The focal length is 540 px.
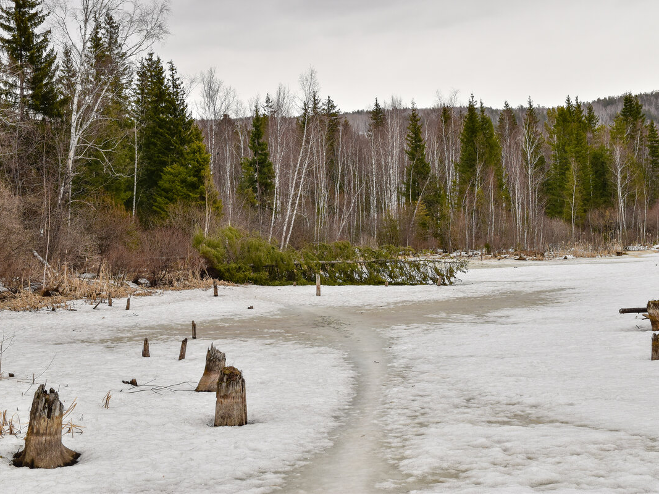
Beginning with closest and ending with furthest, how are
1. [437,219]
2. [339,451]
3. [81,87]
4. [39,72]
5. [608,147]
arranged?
[339,451], [81,87], [39,72], [437,219], [608,147]

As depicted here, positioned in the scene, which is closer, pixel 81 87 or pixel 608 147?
pixel 81 87

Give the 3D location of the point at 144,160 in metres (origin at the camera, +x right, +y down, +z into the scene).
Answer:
(-13.43, -6.27, 39.53)

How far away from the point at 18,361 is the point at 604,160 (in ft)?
202

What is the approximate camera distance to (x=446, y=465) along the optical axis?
4.70 m

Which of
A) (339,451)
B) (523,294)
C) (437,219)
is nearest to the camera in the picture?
(339,451)

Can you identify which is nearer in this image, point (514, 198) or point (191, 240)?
point (191, 240)

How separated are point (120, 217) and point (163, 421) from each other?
69.7ft

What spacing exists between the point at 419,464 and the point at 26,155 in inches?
1020

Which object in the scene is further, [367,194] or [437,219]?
[367,194]

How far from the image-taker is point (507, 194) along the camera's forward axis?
5870cm

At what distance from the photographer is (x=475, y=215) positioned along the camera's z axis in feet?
170

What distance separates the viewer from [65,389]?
22.9 ft

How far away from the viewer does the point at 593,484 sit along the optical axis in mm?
4032

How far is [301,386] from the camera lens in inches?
304

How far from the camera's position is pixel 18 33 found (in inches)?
1153

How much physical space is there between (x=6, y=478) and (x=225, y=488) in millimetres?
1724

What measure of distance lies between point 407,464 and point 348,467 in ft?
1.71

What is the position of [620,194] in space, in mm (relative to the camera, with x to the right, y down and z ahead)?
(26935, -4831, 49618)

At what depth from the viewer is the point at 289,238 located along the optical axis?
33699 millimetres

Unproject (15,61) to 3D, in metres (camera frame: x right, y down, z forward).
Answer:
(-13.92, -8.24, 24.20)

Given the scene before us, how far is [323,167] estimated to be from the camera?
4786 centimetres

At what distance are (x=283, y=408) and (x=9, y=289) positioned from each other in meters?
13.2
